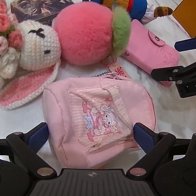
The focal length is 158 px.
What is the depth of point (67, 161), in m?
0.120
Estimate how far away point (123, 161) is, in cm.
16.6
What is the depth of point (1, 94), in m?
0.150
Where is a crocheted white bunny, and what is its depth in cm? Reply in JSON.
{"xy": [11, 48], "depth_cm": 12.0}
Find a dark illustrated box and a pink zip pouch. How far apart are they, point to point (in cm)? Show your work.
Dark illustrated box: pixel (42, 4), depth ≈ 19.8 cm
Pink zip pouch: pixel (98, 114), depth ≈ 14.0 cm
Offset across the image ≈ 16.4 cm
Depth offset = 19.8 − 14.0 = 5.8 cm
Distance = √(offset across the image² + depth offset²) = √(16.4² + 5.8²) = 17.4 cm
